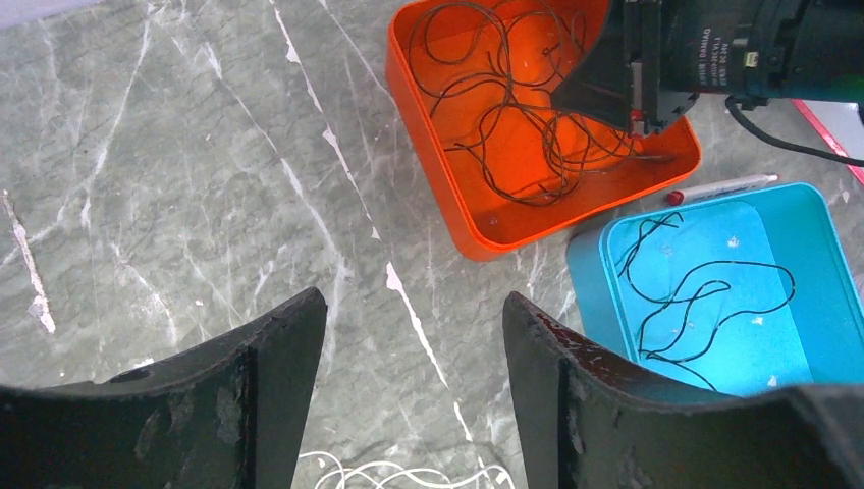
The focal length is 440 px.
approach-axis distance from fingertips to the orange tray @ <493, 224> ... 15.0 cm.
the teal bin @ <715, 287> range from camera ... 36.1 cm.
